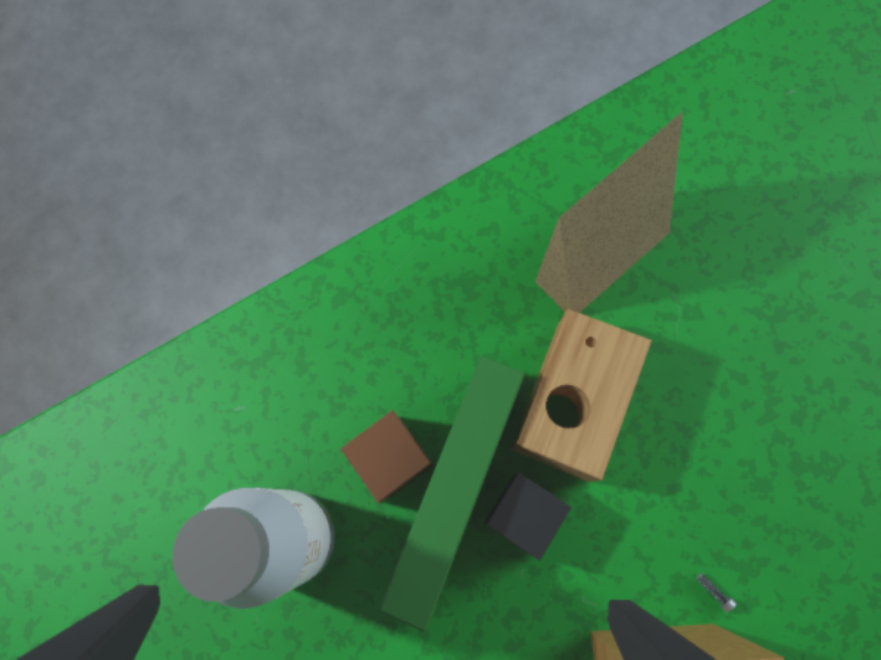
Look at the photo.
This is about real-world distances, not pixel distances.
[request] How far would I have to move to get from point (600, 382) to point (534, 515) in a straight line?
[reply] 0.066 m
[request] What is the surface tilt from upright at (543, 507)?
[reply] 90 degrees
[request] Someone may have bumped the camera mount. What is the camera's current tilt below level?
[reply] 77 degrees
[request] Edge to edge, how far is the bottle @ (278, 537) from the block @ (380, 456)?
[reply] 0.024 m
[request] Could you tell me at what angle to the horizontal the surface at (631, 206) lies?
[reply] 74 degrees
